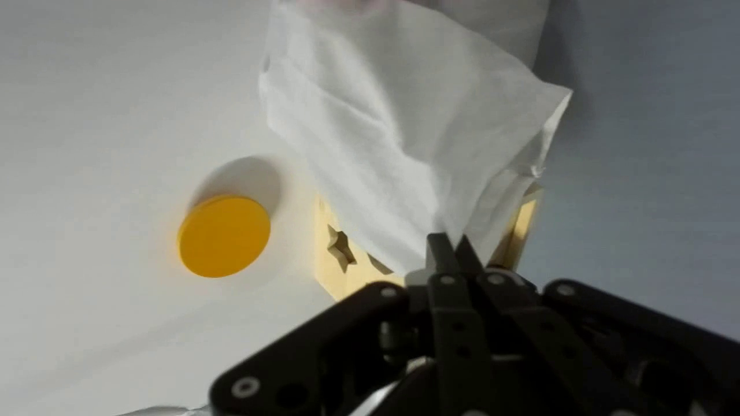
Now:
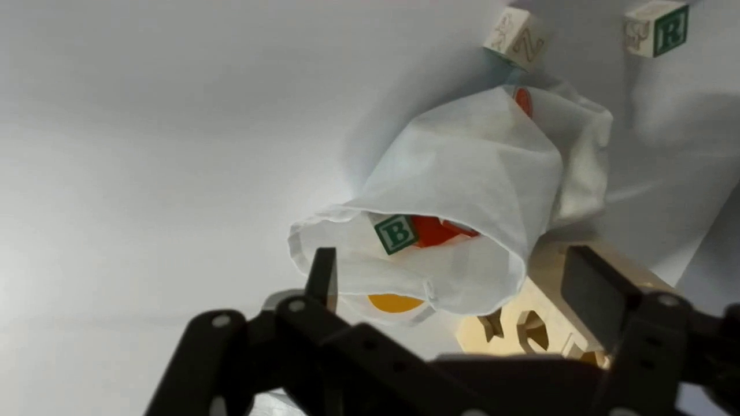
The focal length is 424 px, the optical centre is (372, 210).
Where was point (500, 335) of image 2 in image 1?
[354, 262]
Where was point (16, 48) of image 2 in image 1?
out of view
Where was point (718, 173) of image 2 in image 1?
[516, 47]
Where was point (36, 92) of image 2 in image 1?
out of view
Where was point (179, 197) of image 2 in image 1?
out of view
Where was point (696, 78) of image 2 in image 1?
out of view
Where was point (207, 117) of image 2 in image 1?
out of view
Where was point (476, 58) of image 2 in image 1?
out of view
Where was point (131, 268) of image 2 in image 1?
out of view
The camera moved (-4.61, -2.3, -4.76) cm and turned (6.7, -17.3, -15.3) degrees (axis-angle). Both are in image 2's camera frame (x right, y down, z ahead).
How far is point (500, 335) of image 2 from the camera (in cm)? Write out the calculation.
Same point in image 1: (354, 262)
Lens distortion: small
Without the rotation = (354, 262) rotated by (-6.7, 17.3, 15.3) degrees = (463, 326)
Disparity in x = 463 − 500 = -37 px
Pixels from centre = 463 − 372 = 91 px
Depth = (focal length × move right − pixels from centre × move ahead) / disparity = (424 × (-4.61) − 91 × (-4.76)) / (-37) = (-1954.64 − (-433.16)) / (-37) = -1521.48 / (-37) = 41.1 cm
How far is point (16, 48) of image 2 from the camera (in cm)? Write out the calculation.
Same point in image 1: out of view, so can't triangulate
Depth by eye ≈ 24.3 cm
